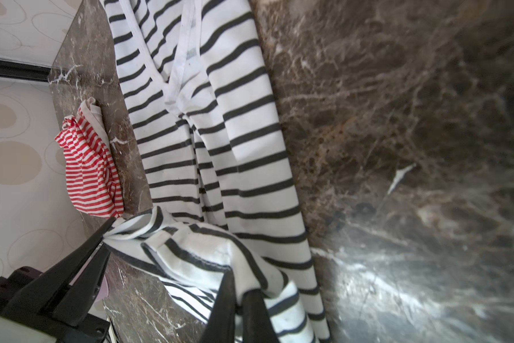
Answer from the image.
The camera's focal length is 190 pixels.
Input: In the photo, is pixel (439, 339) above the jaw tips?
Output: No.
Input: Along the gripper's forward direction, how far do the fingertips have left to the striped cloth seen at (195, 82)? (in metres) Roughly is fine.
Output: Something like 0.12 metres.
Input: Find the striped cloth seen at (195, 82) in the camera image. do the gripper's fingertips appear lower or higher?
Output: The gripper's fingertips are lower in the camera image.
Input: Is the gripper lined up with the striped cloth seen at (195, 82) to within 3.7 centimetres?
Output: No.
